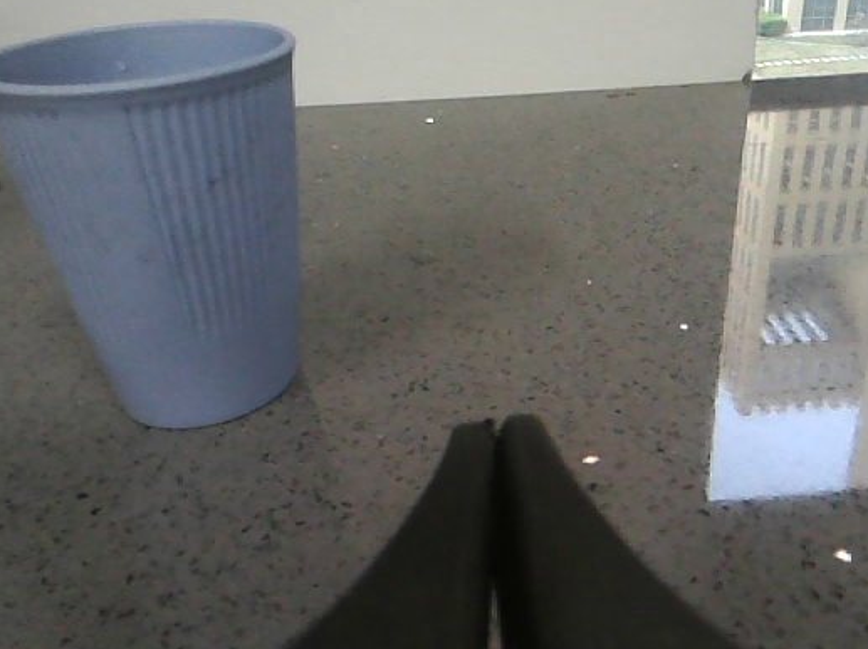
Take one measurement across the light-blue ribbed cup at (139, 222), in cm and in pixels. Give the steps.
Physical span ≈ 12.2 cm
Opposite edges: (128, 26), (151, 424)
Apparent span = √((151 - 128)² + (424 - 26)²) = 399 px
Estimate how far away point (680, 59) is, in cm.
56.5
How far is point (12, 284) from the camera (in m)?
0.34
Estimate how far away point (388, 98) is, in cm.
56.5
